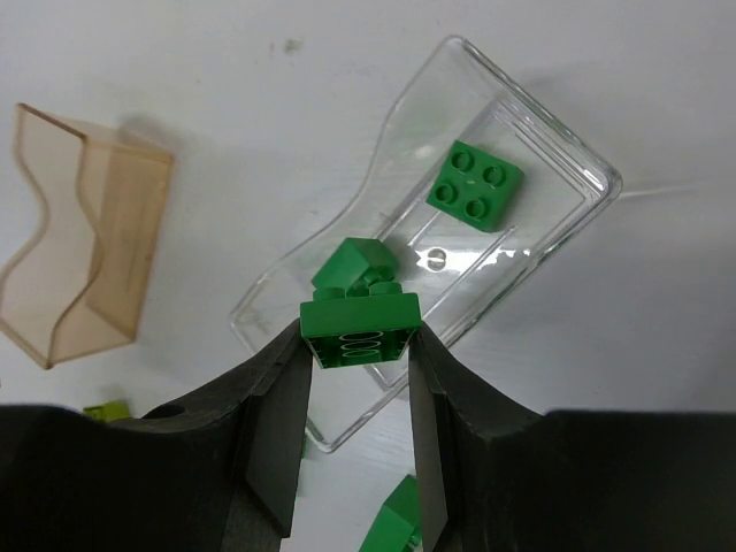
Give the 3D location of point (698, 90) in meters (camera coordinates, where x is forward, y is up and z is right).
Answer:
(0.178, 0.073, 0.128)

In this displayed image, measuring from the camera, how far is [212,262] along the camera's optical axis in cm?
31.0

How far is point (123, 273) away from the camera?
323 millimetres

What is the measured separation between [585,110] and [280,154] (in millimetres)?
171

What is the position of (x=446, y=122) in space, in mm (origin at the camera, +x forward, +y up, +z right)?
(226, 75, 34)

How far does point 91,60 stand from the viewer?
1.159 feet

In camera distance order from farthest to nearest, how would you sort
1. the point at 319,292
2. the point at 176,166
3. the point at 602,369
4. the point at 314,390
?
1. the point at 176,166
2. the point at 314,390
3. the point at 602,369
4. the point at 319,292

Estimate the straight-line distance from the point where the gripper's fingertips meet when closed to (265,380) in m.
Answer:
0.06

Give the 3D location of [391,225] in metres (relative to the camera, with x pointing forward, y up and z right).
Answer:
(0.245, 0.025, 0.007)

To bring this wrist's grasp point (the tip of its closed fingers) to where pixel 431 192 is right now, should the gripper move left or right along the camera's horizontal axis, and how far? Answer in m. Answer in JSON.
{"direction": "right", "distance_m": 0.031}

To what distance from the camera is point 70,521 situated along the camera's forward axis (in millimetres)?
38

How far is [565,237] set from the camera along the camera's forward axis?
20.5 centimetres

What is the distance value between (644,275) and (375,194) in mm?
136

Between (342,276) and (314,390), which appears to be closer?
(342,276)

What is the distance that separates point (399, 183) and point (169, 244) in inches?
7.39

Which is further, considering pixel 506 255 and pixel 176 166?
pixel 176 166

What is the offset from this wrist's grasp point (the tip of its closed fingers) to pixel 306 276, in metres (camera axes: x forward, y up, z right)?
(0.125, 0.017, -0.037)

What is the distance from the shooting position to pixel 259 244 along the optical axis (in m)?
0.29

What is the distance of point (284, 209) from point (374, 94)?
0.285 feet

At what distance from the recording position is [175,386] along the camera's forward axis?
0.34m

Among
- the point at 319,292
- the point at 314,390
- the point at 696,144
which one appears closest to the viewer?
the point at 319,292

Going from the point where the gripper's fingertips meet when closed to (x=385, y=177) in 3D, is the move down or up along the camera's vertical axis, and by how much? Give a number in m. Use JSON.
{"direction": "up", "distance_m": 0.070}

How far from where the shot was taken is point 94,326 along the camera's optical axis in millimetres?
316

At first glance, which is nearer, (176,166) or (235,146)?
(235,146)

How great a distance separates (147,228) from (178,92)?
3.89 inches

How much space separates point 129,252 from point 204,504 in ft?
1.00

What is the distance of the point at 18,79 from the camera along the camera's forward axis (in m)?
0.40
